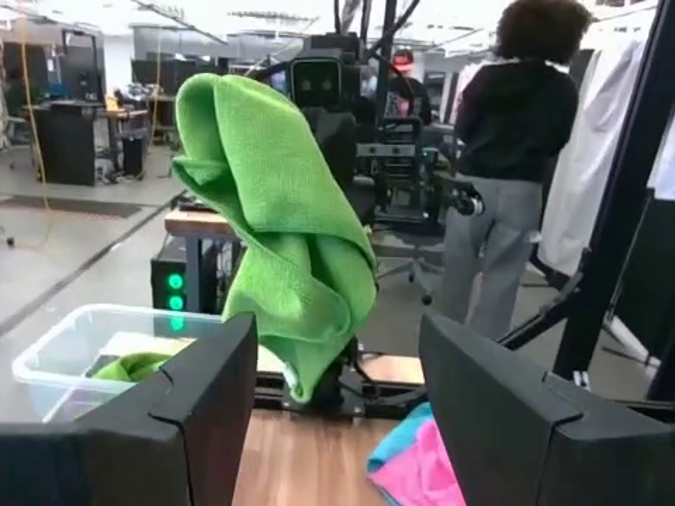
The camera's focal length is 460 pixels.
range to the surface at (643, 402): 79.5 centimetres.
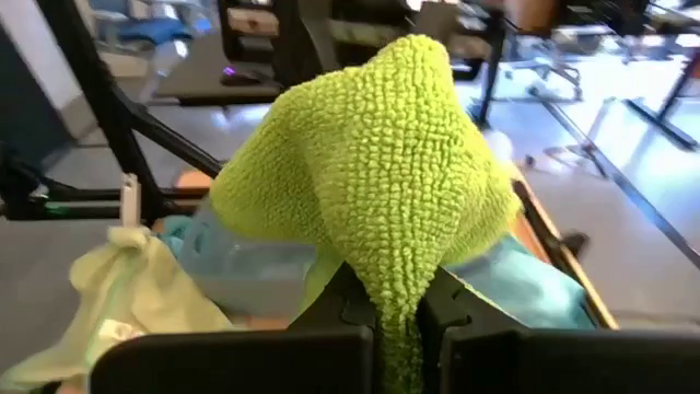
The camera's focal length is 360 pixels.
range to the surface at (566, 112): 294.5 centimetres.
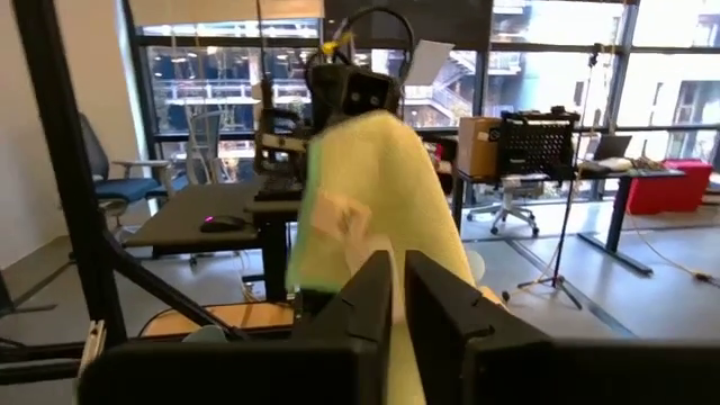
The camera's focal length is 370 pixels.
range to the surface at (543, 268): 285.3 centimetres.
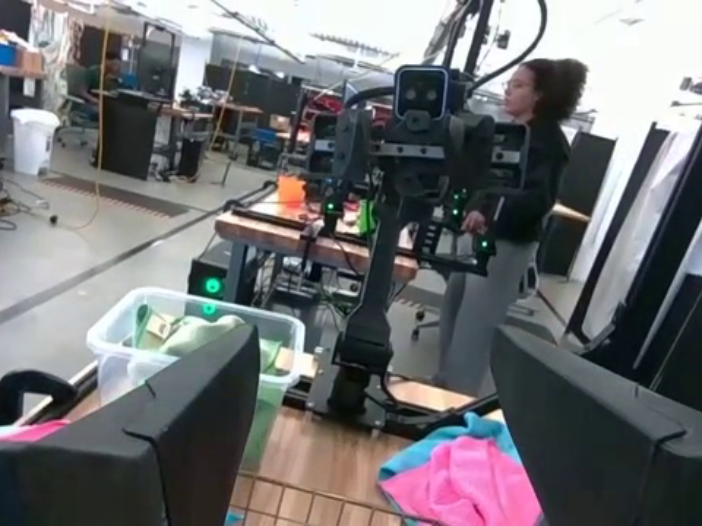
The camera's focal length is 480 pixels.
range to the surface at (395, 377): 89.7 centimetres.
